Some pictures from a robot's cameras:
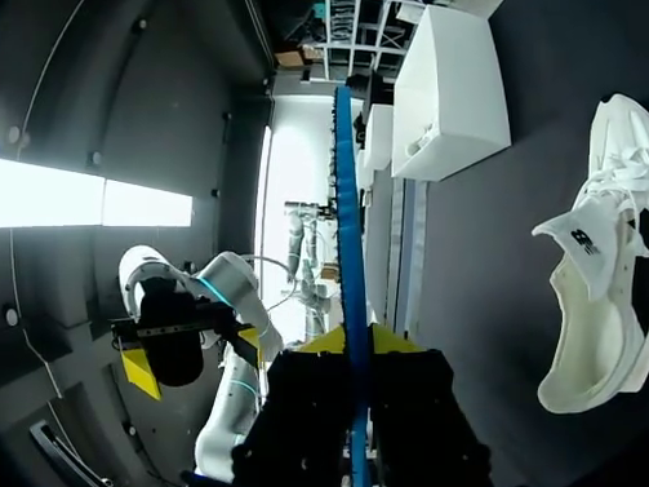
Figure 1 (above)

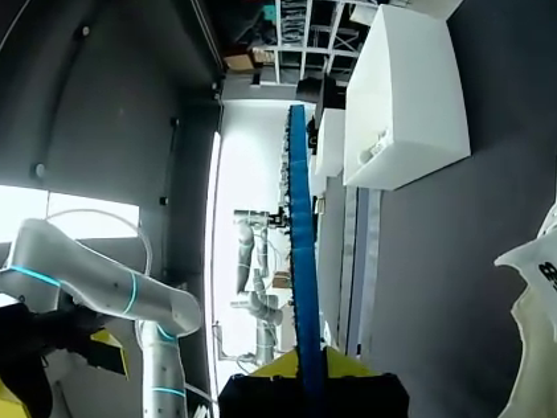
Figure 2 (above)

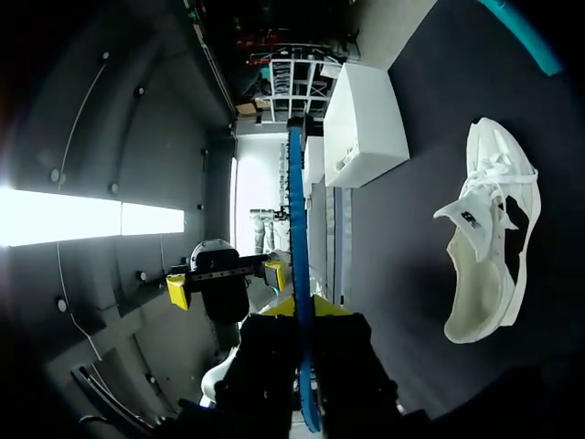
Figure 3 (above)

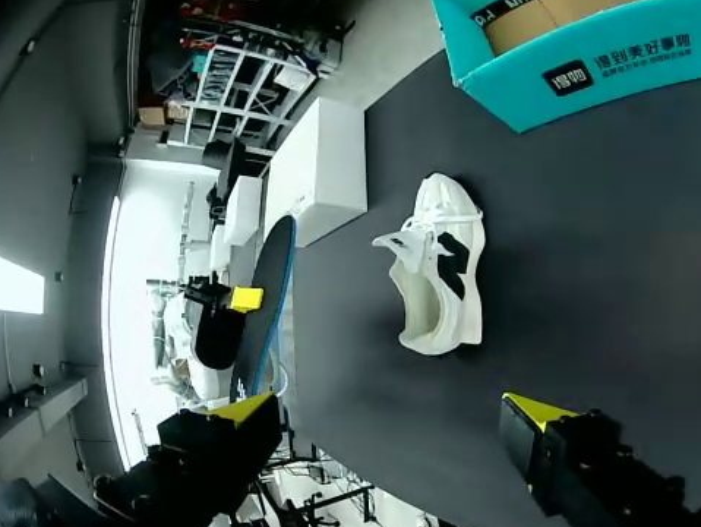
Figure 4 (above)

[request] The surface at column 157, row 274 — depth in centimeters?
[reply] 403.5 centimeters
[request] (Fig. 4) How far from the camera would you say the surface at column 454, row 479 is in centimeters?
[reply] 42.4 centimeters
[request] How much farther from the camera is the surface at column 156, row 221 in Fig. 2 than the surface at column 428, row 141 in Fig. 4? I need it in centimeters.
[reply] 398.1 centimeters
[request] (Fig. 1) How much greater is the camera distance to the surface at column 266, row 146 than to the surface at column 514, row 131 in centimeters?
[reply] 444.7 centimeters
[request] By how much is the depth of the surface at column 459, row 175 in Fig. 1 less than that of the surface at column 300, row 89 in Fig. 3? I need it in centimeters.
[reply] 297.4 centimeters
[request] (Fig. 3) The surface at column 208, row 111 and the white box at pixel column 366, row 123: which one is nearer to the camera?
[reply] the white box at pixel column 366, row 123
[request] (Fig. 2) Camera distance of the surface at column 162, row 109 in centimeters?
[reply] 426.9 centimeters
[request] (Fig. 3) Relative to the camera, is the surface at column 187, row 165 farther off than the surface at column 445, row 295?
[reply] yes
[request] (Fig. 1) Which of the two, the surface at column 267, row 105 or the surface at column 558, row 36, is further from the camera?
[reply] the surface at column 267, row 105
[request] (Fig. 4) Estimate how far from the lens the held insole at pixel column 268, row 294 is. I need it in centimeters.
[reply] 30.7 centimeters
